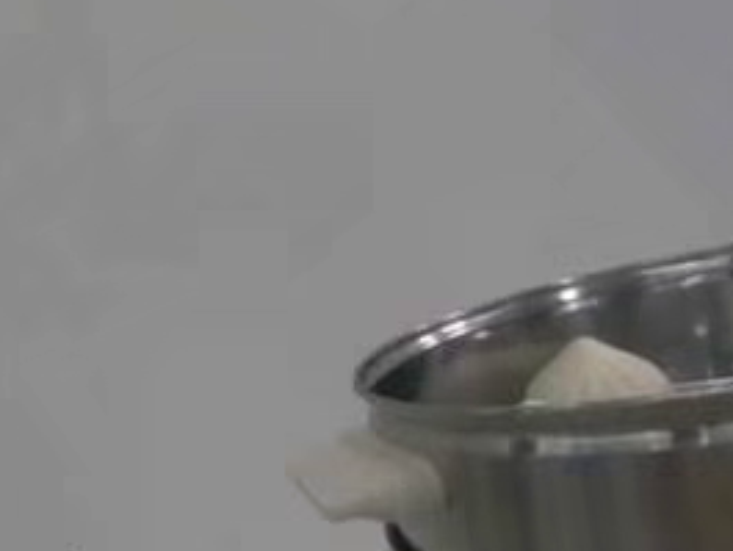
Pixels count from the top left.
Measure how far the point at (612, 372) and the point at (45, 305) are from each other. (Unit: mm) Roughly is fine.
398 mm or so.
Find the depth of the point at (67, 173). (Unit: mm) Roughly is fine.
Approximately 648 mm.
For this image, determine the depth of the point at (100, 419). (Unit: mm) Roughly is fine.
It's roughly 661 mm from the lens.
